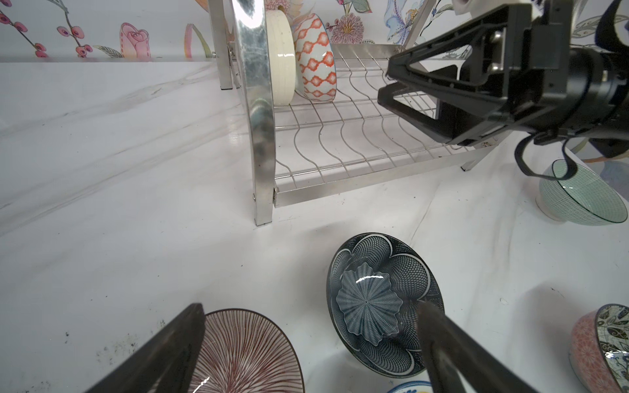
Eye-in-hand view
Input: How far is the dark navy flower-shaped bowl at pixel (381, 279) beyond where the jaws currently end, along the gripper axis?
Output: Approximately 123 mm
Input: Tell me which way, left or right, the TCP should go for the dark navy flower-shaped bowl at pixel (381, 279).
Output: Right
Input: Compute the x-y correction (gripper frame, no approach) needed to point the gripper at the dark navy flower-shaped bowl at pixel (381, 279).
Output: Right by 83 mm / down by 111 mm
